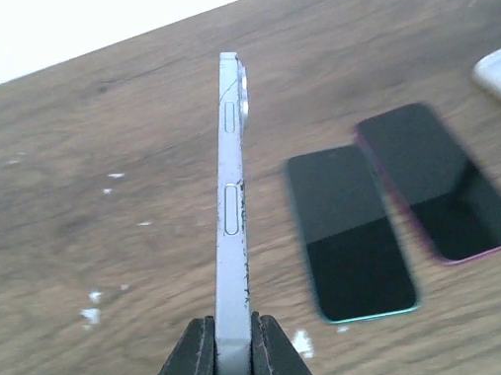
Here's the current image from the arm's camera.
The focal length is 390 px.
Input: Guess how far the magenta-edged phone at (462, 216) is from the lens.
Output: Approximately 28.3 centimeters.
